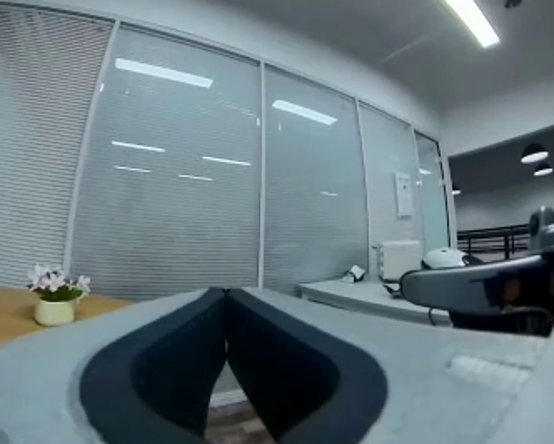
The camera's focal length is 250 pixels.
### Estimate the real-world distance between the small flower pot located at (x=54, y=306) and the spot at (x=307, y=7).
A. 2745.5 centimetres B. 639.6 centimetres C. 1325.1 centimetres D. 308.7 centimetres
D. 308.7 centimetres

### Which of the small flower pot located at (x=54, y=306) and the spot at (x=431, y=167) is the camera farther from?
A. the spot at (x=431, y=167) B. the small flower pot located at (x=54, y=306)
A. the spot at (x=431, y=167)

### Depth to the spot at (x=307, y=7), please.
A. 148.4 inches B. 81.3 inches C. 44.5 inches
B. 81.3 inches

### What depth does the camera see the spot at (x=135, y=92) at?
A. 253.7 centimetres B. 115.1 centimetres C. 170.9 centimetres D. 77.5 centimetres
B. 115.1 centimetres

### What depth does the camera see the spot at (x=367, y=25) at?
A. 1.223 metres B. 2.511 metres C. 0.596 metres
B. 2.511 metres

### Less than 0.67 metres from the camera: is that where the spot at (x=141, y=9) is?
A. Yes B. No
B. No

